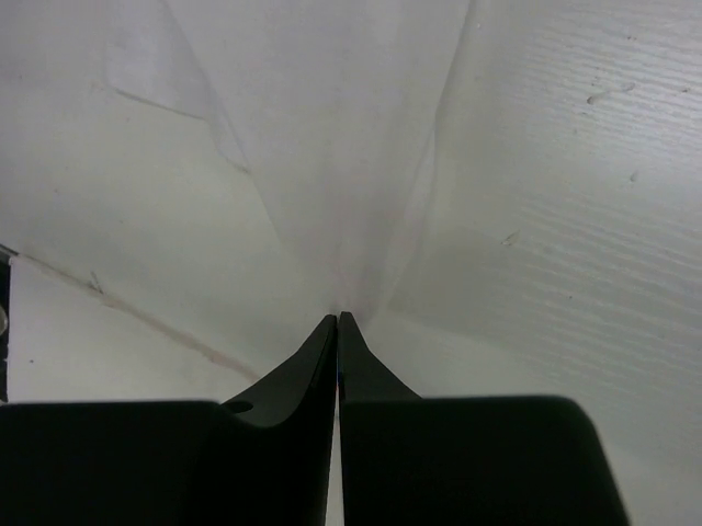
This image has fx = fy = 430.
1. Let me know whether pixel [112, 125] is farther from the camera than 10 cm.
Yes
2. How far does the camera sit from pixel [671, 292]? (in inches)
6.4 in
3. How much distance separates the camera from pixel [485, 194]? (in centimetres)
18.2 cm
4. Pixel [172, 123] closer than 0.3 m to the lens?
Yes
